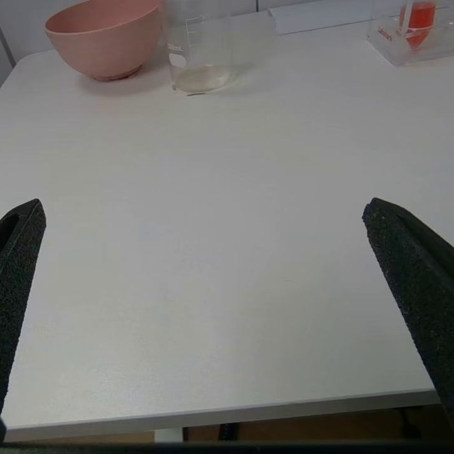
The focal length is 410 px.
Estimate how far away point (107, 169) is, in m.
0.379
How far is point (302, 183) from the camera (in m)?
0.320
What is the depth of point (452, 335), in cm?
8.1
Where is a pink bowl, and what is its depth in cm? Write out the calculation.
Location: (104, 32)
Edges: (51, 40), (157, 40)
Size in the image = 157 − 51 = 106 px
Real size ≈ 12.5 cm
Distance from the camera = focal length × real size ÷ size in the image = 410 × 12.5 ÷ 106 = 48.3 cm
